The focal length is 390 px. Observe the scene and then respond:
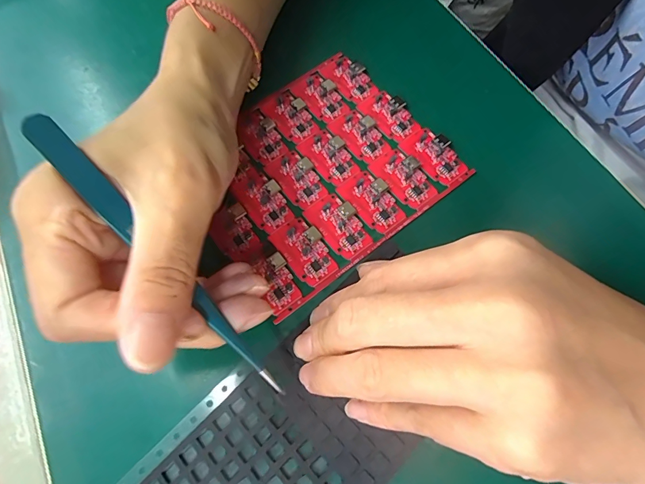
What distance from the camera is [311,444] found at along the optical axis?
6.39 inches

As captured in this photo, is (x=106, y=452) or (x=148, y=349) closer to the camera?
(x=148, y=349)

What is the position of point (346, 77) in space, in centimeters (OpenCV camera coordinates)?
(1.5, -10.1, 24.0)

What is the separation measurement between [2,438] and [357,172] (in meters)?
0.205

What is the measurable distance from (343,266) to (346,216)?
0.026 metres

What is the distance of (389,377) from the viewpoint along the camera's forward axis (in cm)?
12.2

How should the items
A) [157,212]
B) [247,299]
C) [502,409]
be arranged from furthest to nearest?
[247,299]
[157,212]
[502,409]

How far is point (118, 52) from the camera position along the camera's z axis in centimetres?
26.2

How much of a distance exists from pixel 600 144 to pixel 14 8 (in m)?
0.440

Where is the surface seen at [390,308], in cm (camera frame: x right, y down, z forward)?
(2.1, 2.1, 12.5)

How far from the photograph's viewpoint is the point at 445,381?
113 millimetres

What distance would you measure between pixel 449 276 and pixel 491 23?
0.798 metres

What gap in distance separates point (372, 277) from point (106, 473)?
13.8 centimetres

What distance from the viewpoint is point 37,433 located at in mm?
171

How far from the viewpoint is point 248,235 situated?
20.2cm

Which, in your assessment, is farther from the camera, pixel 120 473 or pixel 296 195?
pixel 296 195

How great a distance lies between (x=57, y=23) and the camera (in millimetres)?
274

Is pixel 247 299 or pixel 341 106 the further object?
pixel 341 106

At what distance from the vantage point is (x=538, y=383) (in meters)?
0.100

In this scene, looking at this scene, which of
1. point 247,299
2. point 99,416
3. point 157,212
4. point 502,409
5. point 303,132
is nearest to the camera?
point 502,409

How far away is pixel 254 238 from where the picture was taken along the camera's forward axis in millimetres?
202

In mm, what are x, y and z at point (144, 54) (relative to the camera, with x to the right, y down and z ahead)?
(-116, -122, 256)

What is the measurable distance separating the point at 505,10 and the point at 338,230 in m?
0.761
